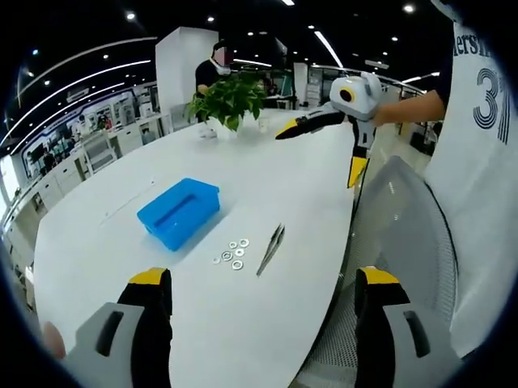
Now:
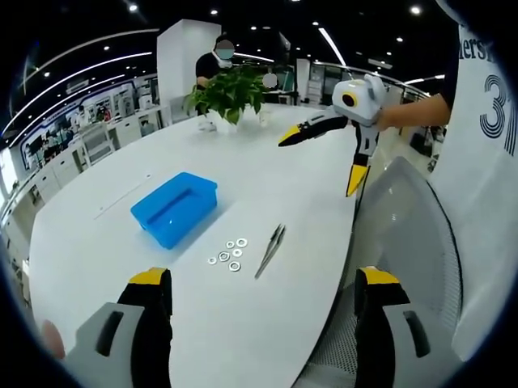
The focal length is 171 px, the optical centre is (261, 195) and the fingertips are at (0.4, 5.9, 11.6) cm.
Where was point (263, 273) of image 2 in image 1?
[264, 271]
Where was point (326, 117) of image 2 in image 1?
[323, 112]
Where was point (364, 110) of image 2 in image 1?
[361, 105]
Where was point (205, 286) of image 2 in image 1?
[208, 285]
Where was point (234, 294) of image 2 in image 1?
[236, 292]
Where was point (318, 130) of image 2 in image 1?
[315, 125]
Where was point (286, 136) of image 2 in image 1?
[283, 129]
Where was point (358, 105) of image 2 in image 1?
[356, 100]
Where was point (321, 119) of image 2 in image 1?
[319, 114]
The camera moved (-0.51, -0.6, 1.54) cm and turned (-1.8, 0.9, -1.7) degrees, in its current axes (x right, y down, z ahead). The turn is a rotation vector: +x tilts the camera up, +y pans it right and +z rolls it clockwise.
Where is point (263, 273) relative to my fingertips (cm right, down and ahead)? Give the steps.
Match in image 1: (264, 271)
Lens distortion: small
Without the rotation = (264, 271) rotated by (1.8, -0.9, 1.7) degrees = (259, 265)
Shift in y = 265 - 273 = -8 px, too small to triangulate
Estimated depth ~ 24.7 cm
Right of the camera ~ 0.4 cm
Down from the camera ~ 12.3 cm
From the fingertips = (right, down, depth) - fingertips = (0.4, 12.3, 24.7) - (0.4, 5.9, 11.6) = (0.0, 6.4, 13.1) cm
Would closing now pinch that exact spot? no
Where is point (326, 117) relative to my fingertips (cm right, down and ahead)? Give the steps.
Match in image 1: (323, 112)
Lens distortion: too large to triangulate
Estimated depth ~ 26.4 cm
Right of the camera ~ 11.6 cm
Down from the camera ~ -13.7 cm
From the fingertips = (right, down, depth) - fingertips = (11.6, -13.7, 26.4) - (0.4, 5.9, 11.6) = (11.2, -19.6, 14.8) cm
Would closing now pinch that exact spot? no
